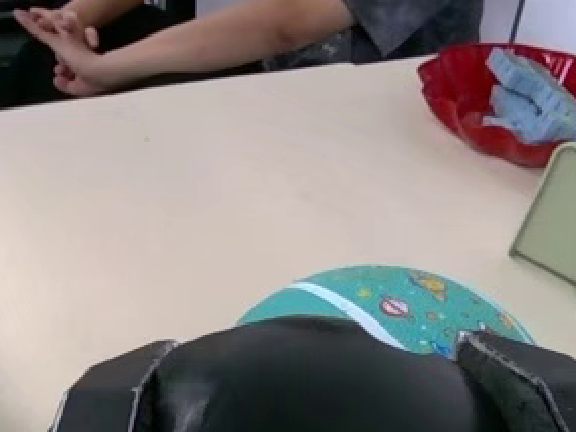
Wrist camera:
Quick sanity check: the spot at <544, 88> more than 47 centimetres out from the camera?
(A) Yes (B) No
A
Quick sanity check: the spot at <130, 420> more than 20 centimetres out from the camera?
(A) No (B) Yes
A
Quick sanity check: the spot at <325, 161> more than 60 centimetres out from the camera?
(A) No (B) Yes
B
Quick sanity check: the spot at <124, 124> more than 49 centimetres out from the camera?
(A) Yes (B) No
A
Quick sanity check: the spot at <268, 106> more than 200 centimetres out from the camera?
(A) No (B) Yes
A
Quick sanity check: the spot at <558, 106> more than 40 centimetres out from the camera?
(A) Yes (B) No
A
